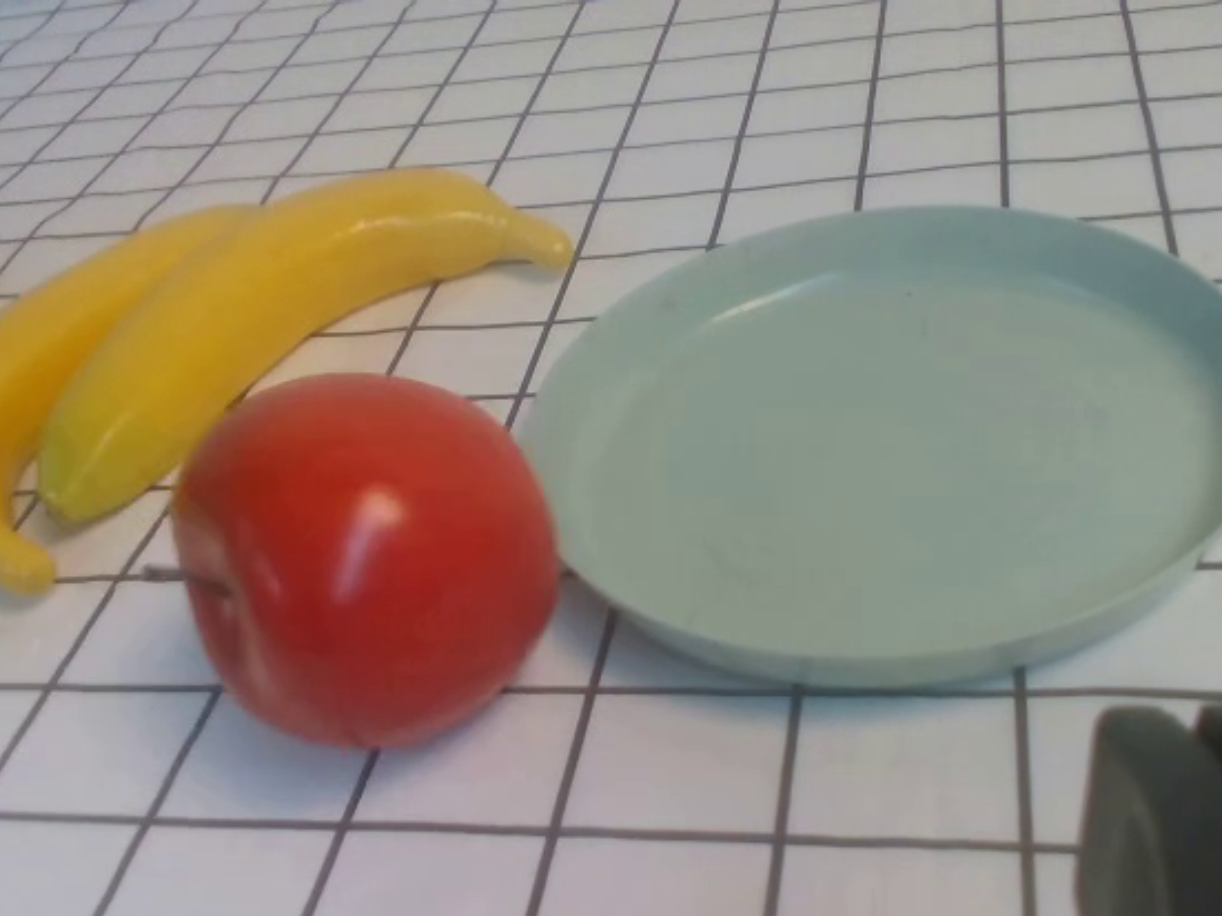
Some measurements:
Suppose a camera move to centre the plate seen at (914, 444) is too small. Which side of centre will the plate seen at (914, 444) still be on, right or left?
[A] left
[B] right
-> [B]
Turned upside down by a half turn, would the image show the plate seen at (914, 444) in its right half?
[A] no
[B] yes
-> [A]
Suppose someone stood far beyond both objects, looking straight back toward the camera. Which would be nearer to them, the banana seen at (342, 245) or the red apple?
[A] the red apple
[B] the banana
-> [B]
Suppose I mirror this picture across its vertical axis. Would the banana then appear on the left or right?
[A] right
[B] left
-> [A]
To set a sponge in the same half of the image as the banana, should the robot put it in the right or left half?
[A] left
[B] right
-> [A]
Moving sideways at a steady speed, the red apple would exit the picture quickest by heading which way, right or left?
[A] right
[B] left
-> [B]
